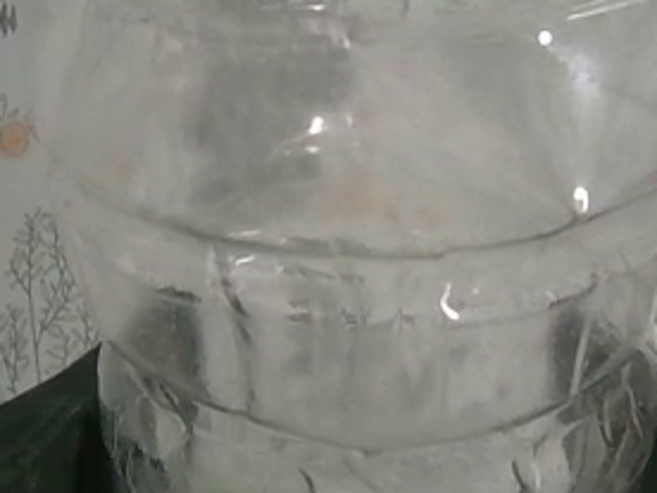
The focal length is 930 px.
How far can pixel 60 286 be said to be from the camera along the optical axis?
1.140ft

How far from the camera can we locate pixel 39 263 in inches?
13.76

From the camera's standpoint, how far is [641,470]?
0.102 metres

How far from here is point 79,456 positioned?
0.099 metres

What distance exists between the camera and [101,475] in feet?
0.351
